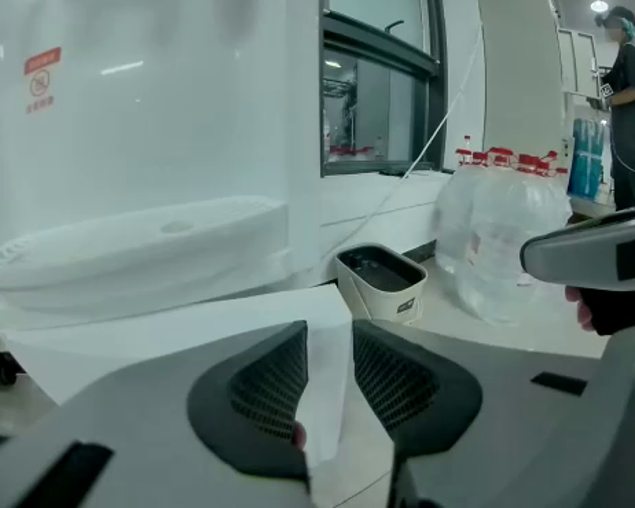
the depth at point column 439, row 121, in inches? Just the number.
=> 38.9
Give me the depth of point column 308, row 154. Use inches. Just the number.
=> 4.9
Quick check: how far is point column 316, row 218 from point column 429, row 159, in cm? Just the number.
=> 133.6
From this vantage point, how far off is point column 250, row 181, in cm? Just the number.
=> 13.4
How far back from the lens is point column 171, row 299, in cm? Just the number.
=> 11.9
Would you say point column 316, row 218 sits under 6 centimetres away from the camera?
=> nope
